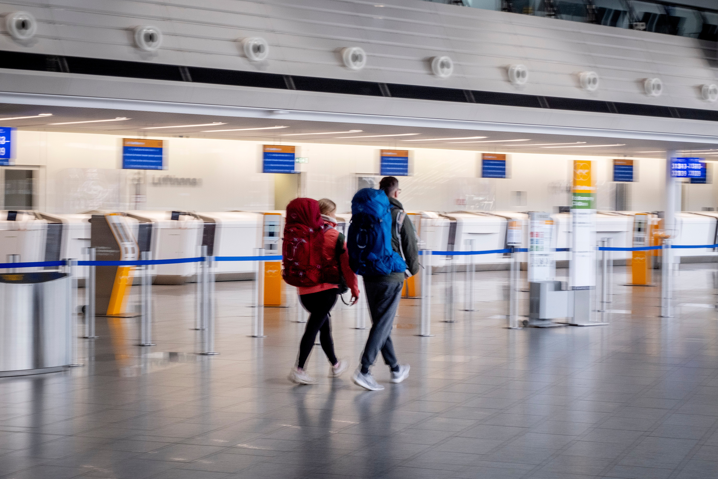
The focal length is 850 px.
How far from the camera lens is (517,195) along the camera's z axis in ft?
78.1

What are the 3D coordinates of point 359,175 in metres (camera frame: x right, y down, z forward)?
(0.02, -1.58, 21.03)

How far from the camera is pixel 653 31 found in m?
23.2

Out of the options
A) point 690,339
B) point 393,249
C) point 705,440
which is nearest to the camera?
point 705,440

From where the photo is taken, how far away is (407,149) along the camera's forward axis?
71.3 ft

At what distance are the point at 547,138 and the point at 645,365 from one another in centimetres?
1213

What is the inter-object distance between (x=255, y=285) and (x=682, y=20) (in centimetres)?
1690

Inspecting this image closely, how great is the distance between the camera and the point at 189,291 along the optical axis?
15484 mm

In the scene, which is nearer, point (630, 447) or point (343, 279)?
point (630, 447)

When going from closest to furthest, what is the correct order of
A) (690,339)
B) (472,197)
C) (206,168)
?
(690,339) → (206,168) → (472,197)

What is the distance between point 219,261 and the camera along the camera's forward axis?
1531 cm

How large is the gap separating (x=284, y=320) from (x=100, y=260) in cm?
258

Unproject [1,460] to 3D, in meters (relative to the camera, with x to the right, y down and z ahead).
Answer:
(-2.07, 1.27, 4.89)

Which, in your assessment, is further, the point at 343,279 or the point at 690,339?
the point at 690,339

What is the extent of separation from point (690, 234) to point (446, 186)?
7564 millimetres

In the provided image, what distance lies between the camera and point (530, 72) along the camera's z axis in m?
19.5

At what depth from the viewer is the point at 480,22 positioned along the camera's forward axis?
1948cm

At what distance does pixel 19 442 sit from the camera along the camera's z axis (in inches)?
207

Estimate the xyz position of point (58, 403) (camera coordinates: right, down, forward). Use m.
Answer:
(-2.27, 1.24, 6.38)

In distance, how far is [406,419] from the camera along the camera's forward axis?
19.5 ft

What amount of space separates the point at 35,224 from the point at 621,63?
14.7 m

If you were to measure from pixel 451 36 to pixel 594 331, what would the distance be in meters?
9.99
